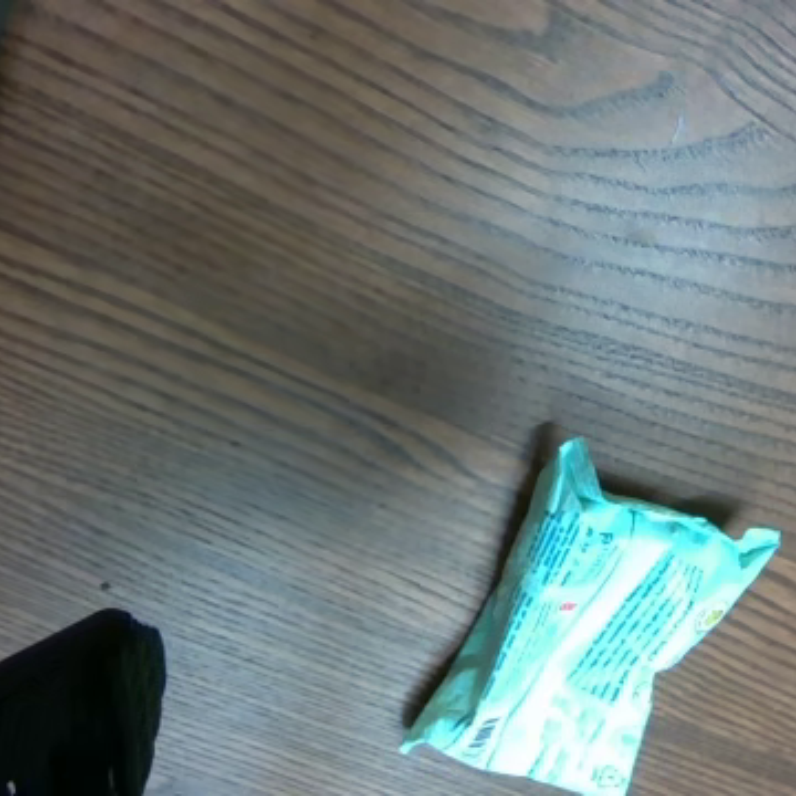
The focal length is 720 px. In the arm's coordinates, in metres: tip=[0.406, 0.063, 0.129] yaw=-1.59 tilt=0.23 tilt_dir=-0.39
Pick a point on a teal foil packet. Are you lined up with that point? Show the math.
Teal foil packet: pixel (626, 575)
Going straight down, the gripper lands at: (453, 403)
Offset right in the picture ≈ 0.050 m
Offset up in the picture ≈ -0.046 m
Picture right, in the arm's axes = (cos(yaw), sin(yaw)) = (cos(-1.59), sin(-1.59)) = (-0.019, -1.000)
Picture up, in the arm's axes = (-sin(yaw), cos(yaw)) = (1.000, -0.019)
Move = offset right × picture right + offset up × picture up = 0.050 × (-0.019, -1.000) + (-0.046) × (1.000, -0.019) = (-0.047, -0.049) m
New position = tip + move = (0.406, 0.063) + (-0.047, -0.049) = (0.359, 0.014) m
Distance to move = √((-0.047)² + (-0.049)²) = 0.068 m
Lined up (within 0.02 m)? 0.068 ≥ 0.02, so no
